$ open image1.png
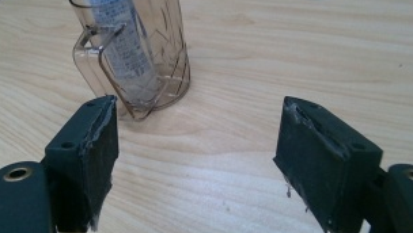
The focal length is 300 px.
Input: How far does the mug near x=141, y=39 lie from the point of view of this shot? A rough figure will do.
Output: ~198 millimetres
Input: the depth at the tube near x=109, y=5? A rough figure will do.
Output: ~176 millimetres
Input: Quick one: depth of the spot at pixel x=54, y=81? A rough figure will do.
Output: ~302 millimetres
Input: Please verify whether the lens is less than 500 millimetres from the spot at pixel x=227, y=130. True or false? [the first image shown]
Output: True
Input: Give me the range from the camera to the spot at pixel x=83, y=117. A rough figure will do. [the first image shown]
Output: ~81 millimetres
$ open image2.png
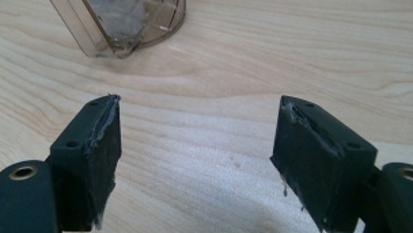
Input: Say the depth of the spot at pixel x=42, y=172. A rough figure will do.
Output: ~62 millimetres
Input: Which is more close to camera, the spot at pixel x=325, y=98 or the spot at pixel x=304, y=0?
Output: The spot at pixel x=325, y=98
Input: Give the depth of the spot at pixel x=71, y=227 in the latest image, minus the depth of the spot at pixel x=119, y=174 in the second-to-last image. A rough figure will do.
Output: -138 millimetres
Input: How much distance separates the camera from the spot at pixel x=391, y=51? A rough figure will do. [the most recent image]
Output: ~177 millimetres
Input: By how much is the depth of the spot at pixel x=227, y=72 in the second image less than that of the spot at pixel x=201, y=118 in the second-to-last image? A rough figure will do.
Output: 60 millimetres
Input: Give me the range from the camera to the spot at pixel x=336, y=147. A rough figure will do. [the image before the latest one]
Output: ~76 millimetres
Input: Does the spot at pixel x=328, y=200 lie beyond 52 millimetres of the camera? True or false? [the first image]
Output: True
